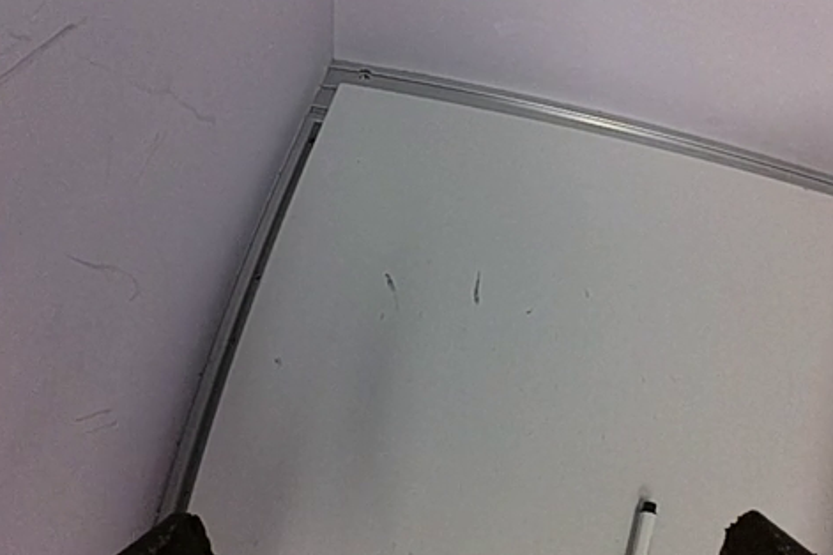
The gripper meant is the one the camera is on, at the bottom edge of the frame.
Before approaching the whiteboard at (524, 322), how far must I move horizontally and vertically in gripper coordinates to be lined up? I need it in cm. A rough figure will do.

Right 4 centimeters; down 15 centimeters.

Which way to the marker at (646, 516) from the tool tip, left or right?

Right.

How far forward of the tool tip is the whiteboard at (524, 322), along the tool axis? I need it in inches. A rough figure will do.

12 inches.

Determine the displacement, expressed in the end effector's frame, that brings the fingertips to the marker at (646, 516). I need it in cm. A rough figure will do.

Right 11 centimeters; down 22 centimeters; forward 18 centimeters.

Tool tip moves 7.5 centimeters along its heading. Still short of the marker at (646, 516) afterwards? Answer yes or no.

Yes.

